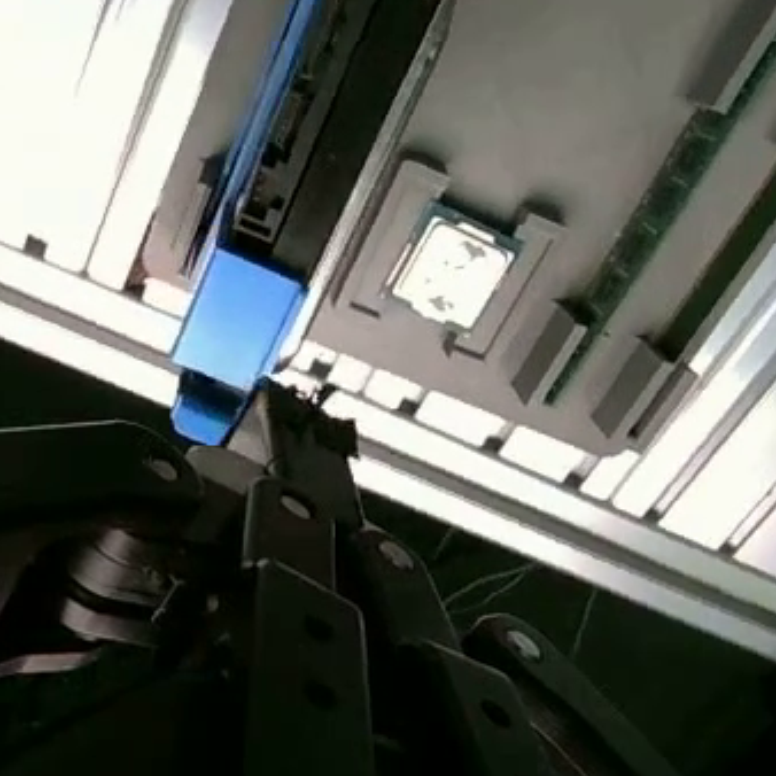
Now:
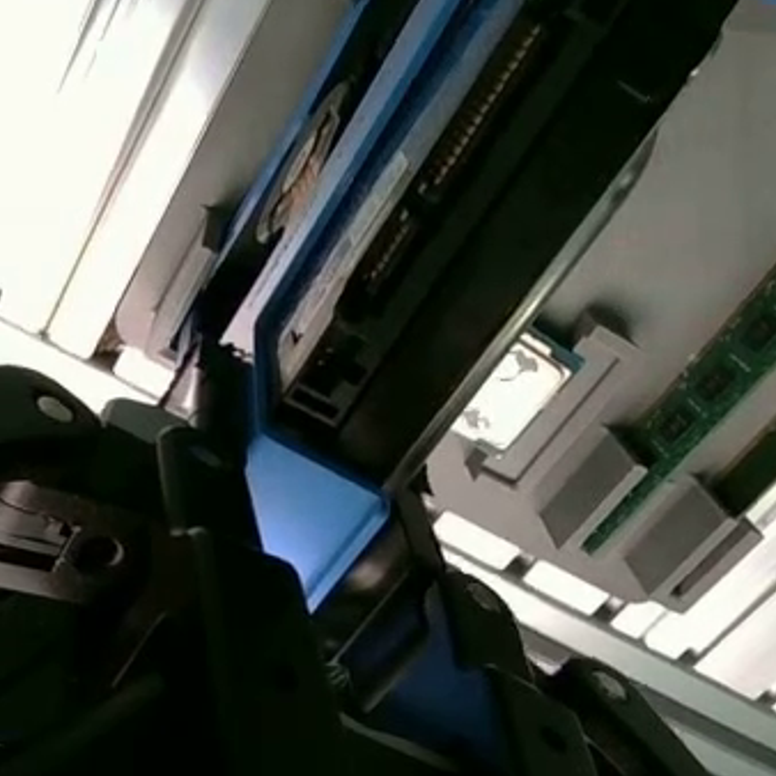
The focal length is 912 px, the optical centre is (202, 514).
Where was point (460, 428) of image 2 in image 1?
[427, 309]
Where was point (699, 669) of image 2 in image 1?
[663, 525]
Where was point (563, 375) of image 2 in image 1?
[508, 258]
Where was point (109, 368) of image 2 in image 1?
[138, 297]
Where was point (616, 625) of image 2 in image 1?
[585, 489]
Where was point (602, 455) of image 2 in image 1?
[553, 325]
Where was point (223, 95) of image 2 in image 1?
[210, 58]
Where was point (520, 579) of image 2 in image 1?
[496, 454]
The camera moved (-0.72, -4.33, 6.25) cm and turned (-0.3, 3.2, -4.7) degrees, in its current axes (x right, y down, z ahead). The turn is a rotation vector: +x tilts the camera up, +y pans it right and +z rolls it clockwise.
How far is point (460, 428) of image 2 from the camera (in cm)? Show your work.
In image 1: (427, 309)
Lens distortion: small
Corrected for the turn = (427, 309) rotated by (0.3, -3.2, 4.7) degrees = (390, 323)
Parallax in y = 323 - 428 = -105 px
Pixels from centre = 323 - 514 = -191 px
Depth = (focal length · move down - pixels from centre · move ahead) / parallax = (912 · (-4.33) - (-191) · 6.25) / (-105) = (-3948.96 - (-1193.75)) / (-105) = -2755.21 / (-105) = 26.2 cm
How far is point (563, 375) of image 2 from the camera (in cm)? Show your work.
In image 1: (508, 258)
Lens distortion: small
Corrected for the turn = (508, 258) rotated by (0.3, -3.2, 4.7) degrees = (472, 281)
Parallax in y = 281 - 375 = -94 px
Pixels from centre = 281 - 514 = -233 px
Depth = (focal length · move down - pixels from centre · move ahead) / parallax = (912 · (-4.33) - (-233) · 6.25) / (-94) = (-3948.96 - (-1456.25)) / (-94) = -2492.71 / (-94) = 26.5 cm
